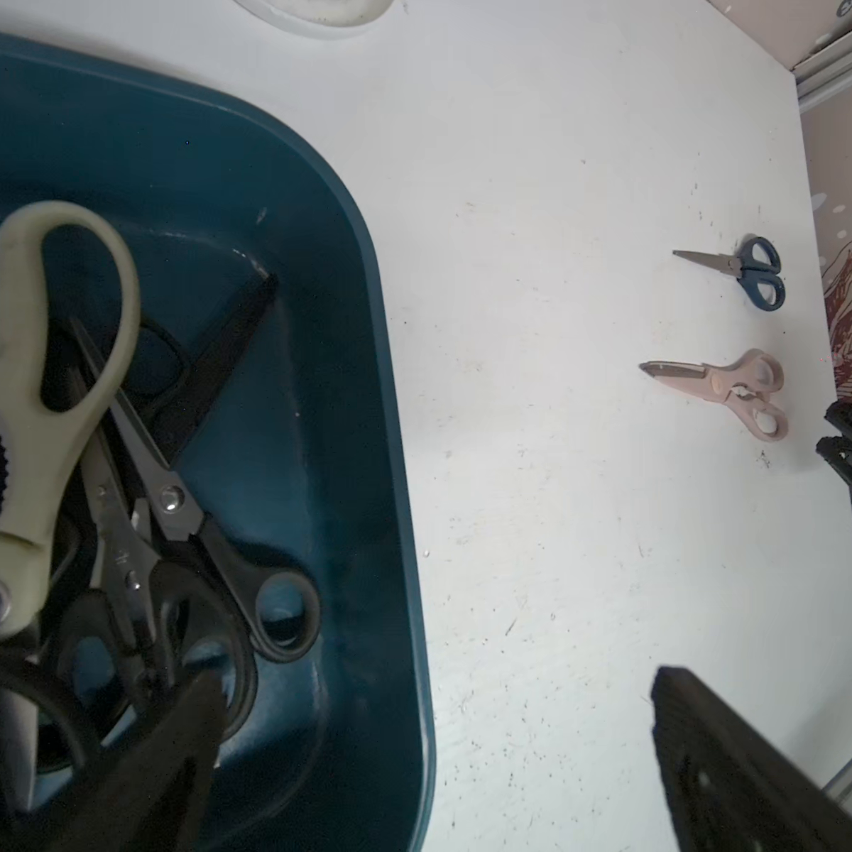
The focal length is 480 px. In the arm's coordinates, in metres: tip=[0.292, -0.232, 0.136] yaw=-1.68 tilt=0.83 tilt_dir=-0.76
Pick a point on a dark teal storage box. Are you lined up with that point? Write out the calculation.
Dark teal storage box: at (282, 221)
Going straight down, the gripper lands at: (276, 591)
Error right in the picture ~ -0.014 m
Error up in the picture ~ 0.132 m
Picture right, in the arm's axes = (cos(yaw), sin(yaw)) = (cos(-1.68), sin(-1.68)) = (-0.109, -0.994)
Picture up, in the arm's axes = (-sin(yaw), cos(yaw)) = (0.994, -0.109)
Move = error right * picture right + error up * picture up = -0.014 * (-0.109, -0.994) + 0.132 * (0.994, -0.109) = (0.133, 0.000) m
Target = tip + move = (0.292, -0.232) + (0.133, 0.000) = (0.425, -0.232) m
Distance to move = sqrt(0.133**2 + 0.000**2) = 0.133 m
Lined up (within 0.02 m)? 0.133 >= 0.02, so no
